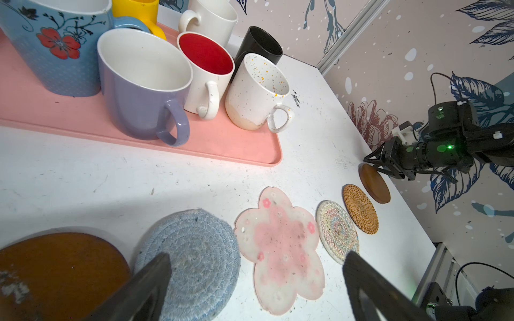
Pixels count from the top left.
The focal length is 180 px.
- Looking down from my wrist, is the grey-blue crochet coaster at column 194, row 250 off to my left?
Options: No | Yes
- Yes
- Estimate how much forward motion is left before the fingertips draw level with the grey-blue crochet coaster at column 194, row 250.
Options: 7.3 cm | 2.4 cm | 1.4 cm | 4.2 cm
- 7.3 cm
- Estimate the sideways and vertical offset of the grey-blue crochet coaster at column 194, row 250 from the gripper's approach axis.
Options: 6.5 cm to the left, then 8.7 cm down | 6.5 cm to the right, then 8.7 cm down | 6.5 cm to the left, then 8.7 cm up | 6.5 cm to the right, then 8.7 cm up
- 6.5 cm to the left, then 8.7 cm down
